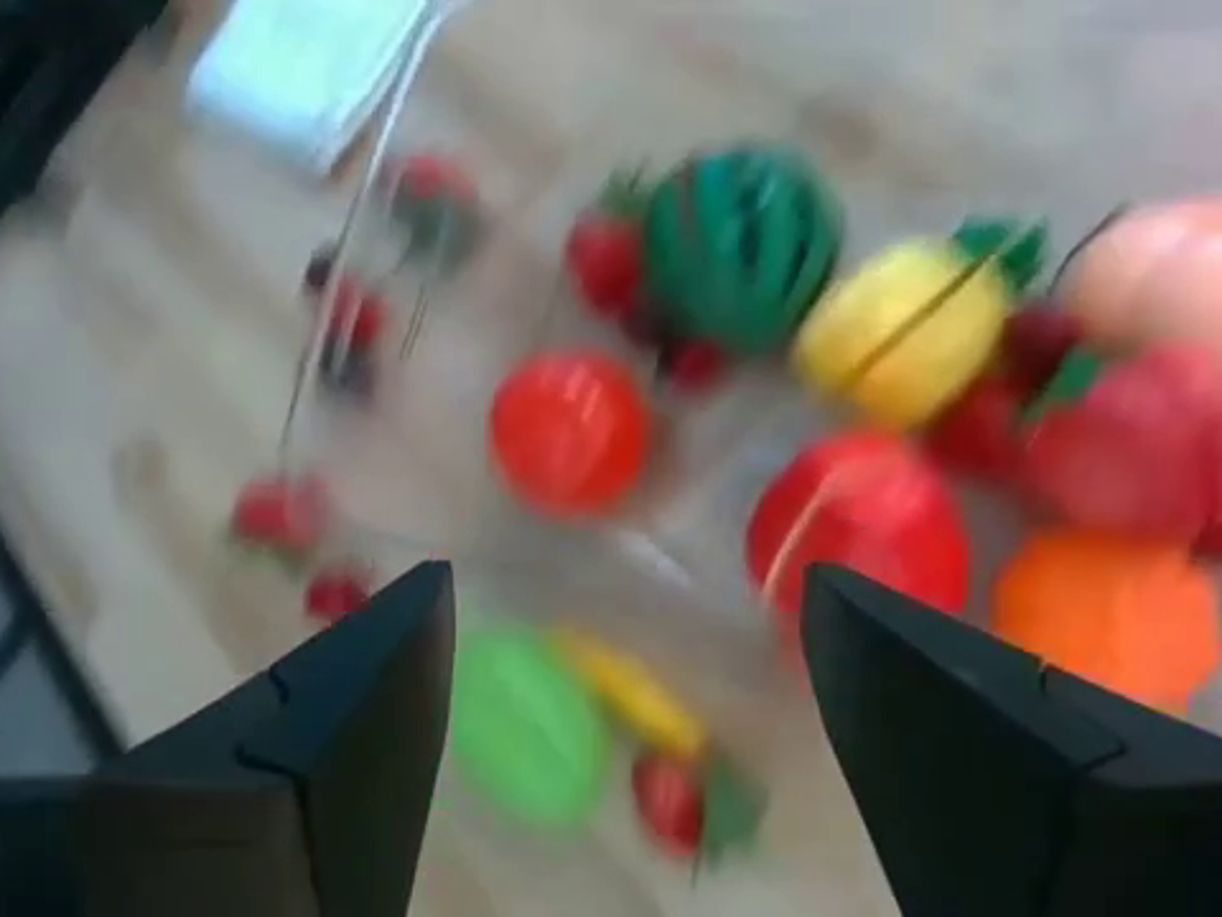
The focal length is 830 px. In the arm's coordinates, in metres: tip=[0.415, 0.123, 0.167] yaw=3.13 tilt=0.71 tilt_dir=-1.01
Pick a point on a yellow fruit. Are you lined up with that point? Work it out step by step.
Yellow fruit: pixel (910, 332)
Going straight down, the gripper lands at: (836, 621)
Error right in the picture ≈ 0.031 m
Error up in the picture ≈ 0.076 m
Picture right, in the arm's axes = (cos(yaw), sin(yaw)) = (cos(3.13), sin(3.13)) = (-1.000, 0.012)
Picture up, in the arm's axes = (-sin(yaw), cos(yaw)) = (-0.012, -1.000)
Move = error right × picture right + error up × picture up = 0.031 × (-1.000, 0.012) + 0.076 × (-0.012, -1.000) = (-0.032, -0.076) m
New position = tip + move = (0.415, 0.123) + (-0.032, -0.076) = (0.383, 0.047) m
Length of the move = √((-0.032)² + (-0.076)²) = 0.082 m
Lined up (within 0.02 m)? 0.082 ≥ 0.02, so no
